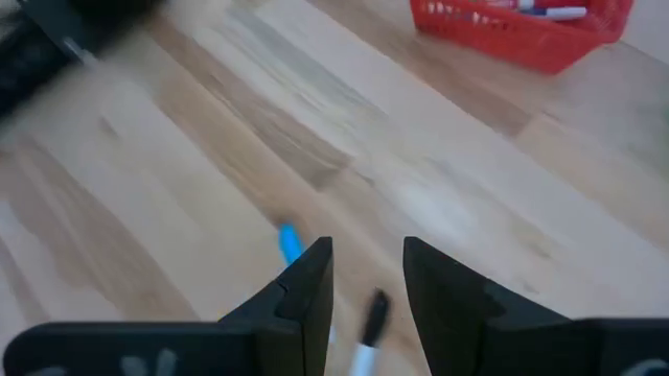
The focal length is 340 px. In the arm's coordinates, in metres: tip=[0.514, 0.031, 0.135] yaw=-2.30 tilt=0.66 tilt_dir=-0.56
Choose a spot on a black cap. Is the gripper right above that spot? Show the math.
Black cap: pixel (374, 311)
Where the gripper would land: (375, 271)
Error right in the picture ~ -0.001 m
Error up in the picture ~ -0.028 m
Picture right, in the arm's axes = (cos(yaw), sin(yaw)) = (cos(-2.30), sin(-2.30)) = (-0.666, -0.746)
Picture up, in the arm's axes = (-sin(yaw), cos(yaw)) = (0.746, -0.666)
Move = error right * picture right + error up * picture up = -0.001 * (-0.666, -0.746) + (-0.028) * (0.746, -0.666) = (-0.020, 0.019) m
New position = tip + move = (0.514, 0.031) + (-0.020, 0.019) = (0.494, 0.050) m
Distance to move = sqrt((-0.020)**2 + 0.019**2) = 0.028 m
Lined up (within 0.02 m)? 0.028 >= 0.02, so no
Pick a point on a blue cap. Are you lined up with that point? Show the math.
Blue cap: pixel (291, 245)
Where the gripper would land: (375, 271)
Error right in the picture ~ -0.062 m
Error up in the picture ~ 0.018 m
Picture right, in the arm's axes = (cos(yaw), sin(yaw)) = (cos(-2.30), sin(-2.30)) = (-0.666, -0.746)
Picture up, in the arm's axes = (-sin(yaw), cos(yaw)) = (0.746, -0.666)
Move = error right * picture right + error up * picture up = -0.062 * (-0.666, -0.746) + 0.018 * (0.746, -0.666) = (0.055, 0.034) m
New position = tip + move = (0.514, 0.031) + (0.055, 0.034) = (0.569, 0.065) m
Distance to move = sqrt(0.055**2 + 0.034**2) = 0.065 m
Lined up (within 0.02 m)? 0.065 >= 0.02, so no
